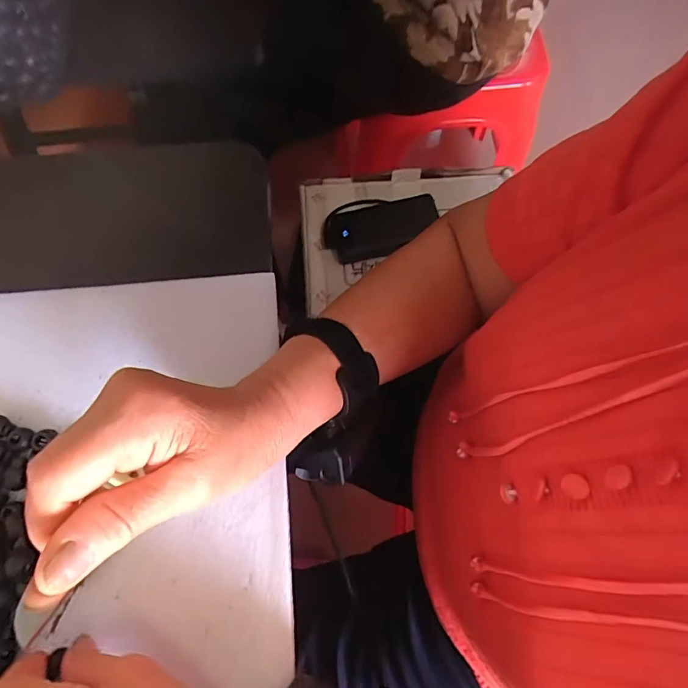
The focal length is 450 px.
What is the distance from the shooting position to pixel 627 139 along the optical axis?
222 mm

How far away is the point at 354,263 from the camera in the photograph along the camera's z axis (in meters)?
0.666

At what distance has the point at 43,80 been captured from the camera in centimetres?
36.2

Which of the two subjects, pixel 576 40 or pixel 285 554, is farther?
pixel 576 40

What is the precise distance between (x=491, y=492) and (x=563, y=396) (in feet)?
0.287

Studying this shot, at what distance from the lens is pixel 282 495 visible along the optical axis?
0.962 feet

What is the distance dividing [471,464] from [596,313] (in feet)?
0.439

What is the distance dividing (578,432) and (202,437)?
0.179m

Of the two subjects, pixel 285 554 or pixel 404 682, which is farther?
pixel 404 682

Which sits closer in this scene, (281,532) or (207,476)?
(207,476)

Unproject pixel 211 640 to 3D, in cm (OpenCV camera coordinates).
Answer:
(-7.9, 17.8, 27.3)

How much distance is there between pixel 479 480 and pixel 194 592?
0.192 meters

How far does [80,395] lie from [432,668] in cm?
38.8

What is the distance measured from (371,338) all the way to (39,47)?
34.5 cm

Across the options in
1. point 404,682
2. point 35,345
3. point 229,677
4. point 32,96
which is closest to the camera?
point 229,677

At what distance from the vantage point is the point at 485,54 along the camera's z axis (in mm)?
572

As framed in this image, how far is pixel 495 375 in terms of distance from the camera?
0.280 m

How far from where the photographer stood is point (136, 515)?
187 millimetres

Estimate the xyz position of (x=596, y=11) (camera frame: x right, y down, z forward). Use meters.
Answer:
(0.495, -0.652, 0.893)

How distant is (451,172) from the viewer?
0.702 meters

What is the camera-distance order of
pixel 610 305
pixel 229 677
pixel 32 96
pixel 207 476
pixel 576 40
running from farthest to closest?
pixel 576 40
pixel 32 96
pixel 229 677
pixel 610 305
pixel 207 476

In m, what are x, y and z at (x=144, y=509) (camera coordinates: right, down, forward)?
(-0.083, 0.069, 0.189)

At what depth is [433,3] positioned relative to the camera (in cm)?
52.3
